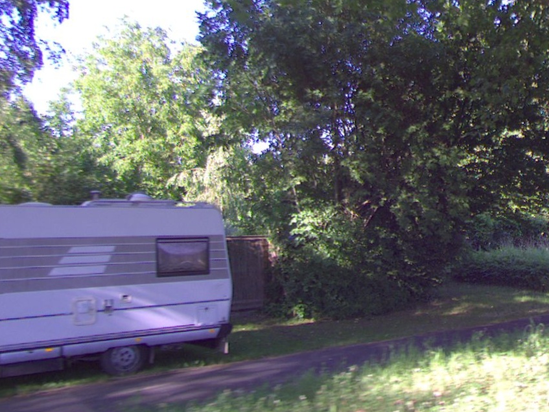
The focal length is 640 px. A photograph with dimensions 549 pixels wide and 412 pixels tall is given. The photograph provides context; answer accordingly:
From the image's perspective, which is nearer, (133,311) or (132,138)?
(133,311)

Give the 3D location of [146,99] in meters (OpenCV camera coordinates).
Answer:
(-9.88, -8.16, 54.21)

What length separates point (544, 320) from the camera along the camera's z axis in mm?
14313

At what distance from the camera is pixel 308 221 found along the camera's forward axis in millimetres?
17099

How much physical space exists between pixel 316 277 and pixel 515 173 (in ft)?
22.3

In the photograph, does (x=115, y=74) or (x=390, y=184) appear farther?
(x=115, y=74)

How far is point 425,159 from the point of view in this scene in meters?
15.8

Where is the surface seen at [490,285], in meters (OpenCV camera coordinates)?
(7.40, 2.62, 21.16)

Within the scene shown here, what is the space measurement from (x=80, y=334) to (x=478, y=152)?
14.5m

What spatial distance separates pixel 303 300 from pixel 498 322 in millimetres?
5068

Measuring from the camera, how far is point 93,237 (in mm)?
10604

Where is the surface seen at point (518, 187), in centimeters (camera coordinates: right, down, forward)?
(723, -53, 1820)

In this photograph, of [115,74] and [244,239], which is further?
[115,74]

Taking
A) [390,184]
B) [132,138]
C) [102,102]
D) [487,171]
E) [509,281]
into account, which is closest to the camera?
[390,184]

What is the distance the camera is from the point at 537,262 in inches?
850

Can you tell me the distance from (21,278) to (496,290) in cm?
1468

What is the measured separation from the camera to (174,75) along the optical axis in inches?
1985

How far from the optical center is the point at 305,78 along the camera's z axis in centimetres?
1729

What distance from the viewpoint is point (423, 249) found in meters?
18.1

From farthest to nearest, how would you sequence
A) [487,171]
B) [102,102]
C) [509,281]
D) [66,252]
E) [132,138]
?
[132,138] → [102,102] → [509,281] → [487,171] → [66,252]

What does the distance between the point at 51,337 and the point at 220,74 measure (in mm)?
11260

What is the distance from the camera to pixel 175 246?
37.1 ft

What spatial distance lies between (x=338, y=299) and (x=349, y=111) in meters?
4.68
